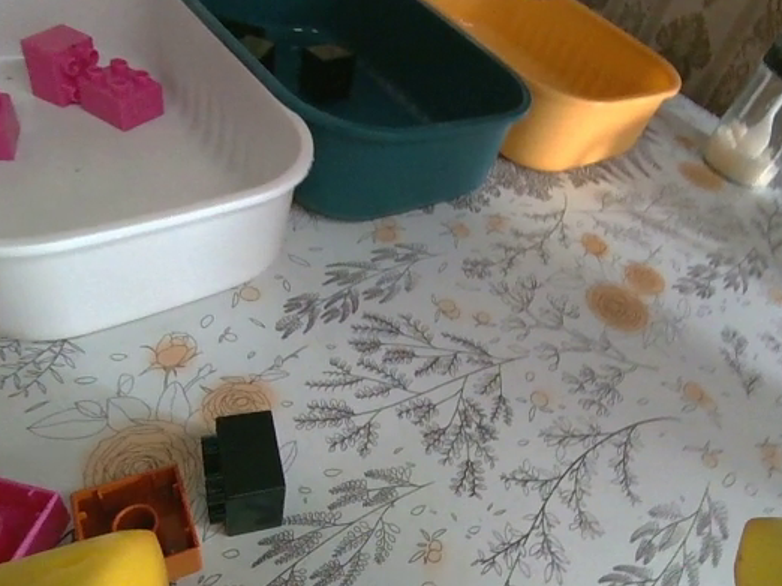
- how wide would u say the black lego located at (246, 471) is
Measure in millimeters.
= 26
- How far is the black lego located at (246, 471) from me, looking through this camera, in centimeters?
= 19.0
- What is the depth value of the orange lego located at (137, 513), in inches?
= 7.2
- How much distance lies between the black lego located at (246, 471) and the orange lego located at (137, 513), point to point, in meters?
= 0.036
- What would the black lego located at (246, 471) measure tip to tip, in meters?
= 0.042
